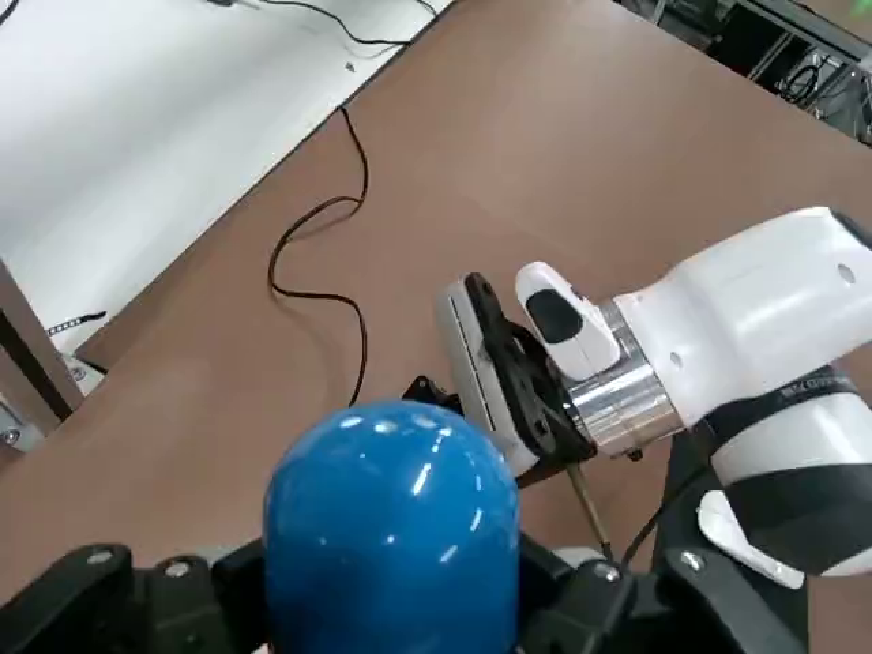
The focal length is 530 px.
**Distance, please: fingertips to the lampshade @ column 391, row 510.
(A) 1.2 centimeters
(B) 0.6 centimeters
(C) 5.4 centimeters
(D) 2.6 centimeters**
(C) 5.4 centimeters

